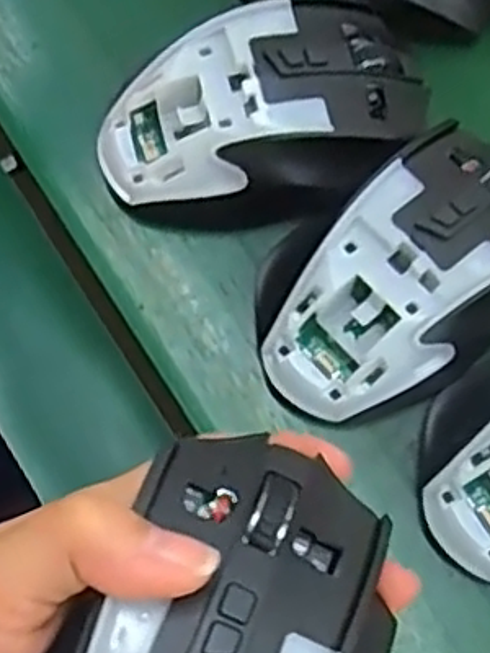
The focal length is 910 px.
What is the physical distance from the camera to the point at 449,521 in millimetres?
293

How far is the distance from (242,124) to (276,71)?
21mm

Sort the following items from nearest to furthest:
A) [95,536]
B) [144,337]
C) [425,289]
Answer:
[95,536] < [425,289] < [144,337]

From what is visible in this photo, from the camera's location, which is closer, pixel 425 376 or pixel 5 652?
pixel 5 652

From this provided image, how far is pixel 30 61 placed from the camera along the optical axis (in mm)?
366

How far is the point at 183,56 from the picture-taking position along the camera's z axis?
32.8 centimetres

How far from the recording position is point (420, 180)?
1.018ft

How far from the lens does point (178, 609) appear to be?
0.607ft

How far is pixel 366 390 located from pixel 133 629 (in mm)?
142

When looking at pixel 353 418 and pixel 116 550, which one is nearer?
pixel 116 550

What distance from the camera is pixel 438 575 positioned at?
29.8 centimetres

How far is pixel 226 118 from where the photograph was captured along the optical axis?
318 millimetres

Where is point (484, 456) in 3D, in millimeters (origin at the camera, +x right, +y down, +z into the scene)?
(75, 41, 290)

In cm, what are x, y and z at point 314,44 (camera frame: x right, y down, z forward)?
(2.3, -9.5, 32.7)

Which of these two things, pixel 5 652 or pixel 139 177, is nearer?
pixel 5 652

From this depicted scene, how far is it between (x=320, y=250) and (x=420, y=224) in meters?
0.03

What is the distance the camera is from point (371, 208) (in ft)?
1.00

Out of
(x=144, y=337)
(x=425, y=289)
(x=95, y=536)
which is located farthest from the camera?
(x=144, y=337)

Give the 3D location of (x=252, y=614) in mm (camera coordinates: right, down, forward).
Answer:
(2, 60, 185)

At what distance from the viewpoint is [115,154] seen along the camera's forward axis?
1.101 feet

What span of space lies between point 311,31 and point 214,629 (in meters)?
0.23

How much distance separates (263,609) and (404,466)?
0.13 m
